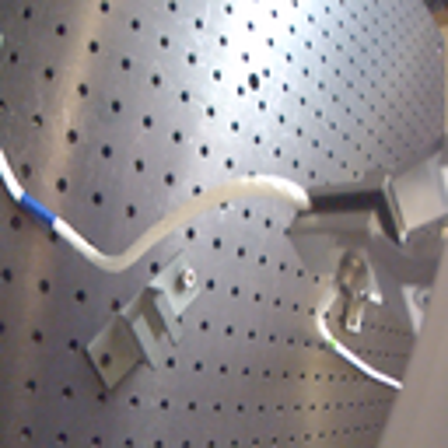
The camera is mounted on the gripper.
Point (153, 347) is 0.03 m above the work surface.
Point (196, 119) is 0.00 m above the work surface.
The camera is 0.24 m above the work surface.
